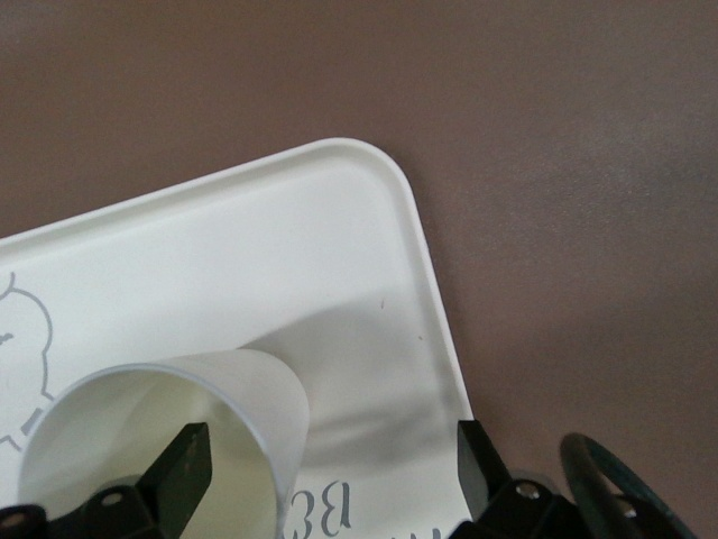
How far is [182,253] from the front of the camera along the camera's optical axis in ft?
0.67

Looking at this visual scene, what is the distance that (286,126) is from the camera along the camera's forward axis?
202 mm

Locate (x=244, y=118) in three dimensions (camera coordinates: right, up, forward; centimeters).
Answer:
(-5.5, 7.2, 20.3)

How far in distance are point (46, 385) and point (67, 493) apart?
0.10 metres

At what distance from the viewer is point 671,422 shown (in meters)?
0.18

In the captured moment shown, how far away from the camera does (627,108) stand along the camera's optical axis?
18.8cm

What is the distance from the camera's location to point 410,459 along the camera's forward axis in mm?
193

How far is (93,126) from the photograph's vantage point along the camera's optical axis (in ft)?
0.69

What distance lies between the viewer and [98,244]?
0.681 feet

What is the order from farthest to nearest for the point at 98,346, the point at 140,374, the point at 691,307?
the point at 98,346 → the point at 691,307 → the point at 140,374

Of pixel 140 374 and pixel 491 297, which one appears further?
pixel 491 297

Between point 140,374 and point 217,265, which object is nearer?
point 140,374

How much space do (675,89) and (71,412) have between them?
0.26m

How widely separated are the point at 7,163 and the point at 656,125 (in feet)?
1.00

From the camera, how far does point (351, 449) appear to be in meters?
0.20

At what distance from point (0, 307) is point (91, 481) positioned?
123 millimetres

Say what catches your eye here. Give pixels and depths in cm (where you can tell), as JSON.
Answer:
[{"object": "tray", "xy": [336, 224], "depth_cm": 19.6}, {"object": "cup", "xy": [212, 416]}]

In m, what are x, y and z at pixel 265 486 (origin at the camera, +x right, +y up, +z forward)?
(-0.041, -0.092, 0.185)
